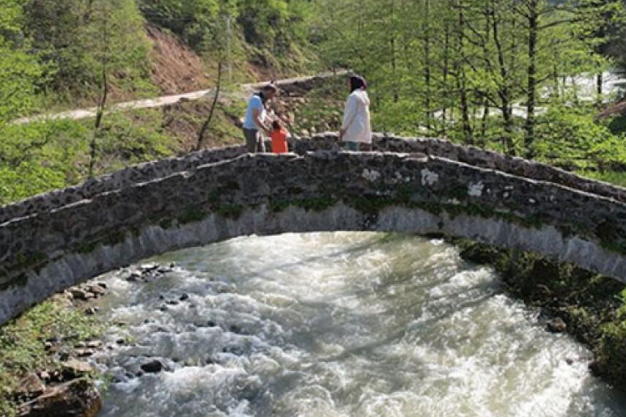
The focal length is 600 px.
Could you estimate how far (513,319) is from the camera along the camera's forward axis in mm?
16694

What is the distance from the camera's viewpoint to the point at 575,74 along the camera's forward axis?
17.2m

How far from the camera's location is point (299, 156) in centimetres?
865

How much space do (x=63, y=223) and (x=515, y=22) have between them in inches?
582

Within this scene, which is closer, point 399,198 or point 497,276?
point 399,198

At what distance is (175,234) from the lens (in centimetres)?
859

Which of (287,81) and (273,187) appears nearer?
(273,187)

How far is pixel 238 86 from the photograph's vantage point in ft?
101

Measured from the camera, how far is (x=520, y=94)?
57.4ft

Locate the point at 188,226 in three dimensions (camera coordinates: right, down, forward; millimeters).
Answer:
(-1757, 254, 8603)

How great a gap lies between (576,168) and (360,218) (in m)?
12.3

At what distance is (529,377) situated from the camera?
1403 centimetres

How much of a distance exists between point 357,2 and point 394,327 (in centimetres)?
2250

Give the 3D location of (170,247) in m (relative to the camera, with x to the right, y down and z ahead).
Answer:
(-2.00, 0.54, 8.55)

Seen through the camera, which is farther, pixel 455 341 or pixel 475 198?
pixel 455 341

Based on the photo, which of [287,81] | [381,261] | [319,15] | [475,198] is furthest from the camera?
[319,15]

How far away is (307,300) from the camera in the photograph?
61.1 ft

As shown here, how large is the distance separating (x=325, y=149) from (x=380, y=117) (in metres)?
13.8

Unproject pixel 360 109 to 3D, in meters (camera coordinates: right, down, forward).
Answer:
(0.75, -1.56, 9.40)

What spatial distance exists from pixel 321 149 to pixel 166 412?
271 inches

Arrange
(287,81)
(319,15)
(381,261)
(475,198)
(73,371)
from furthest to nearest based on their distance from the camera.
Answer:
1. (319,15)
2. (287,81)
3. (381,261)
4. (73,371)
5. (475,198)

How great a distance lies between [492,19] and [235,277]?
11830 mm

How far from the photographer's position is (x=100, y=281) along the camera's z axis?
20383 millimetres
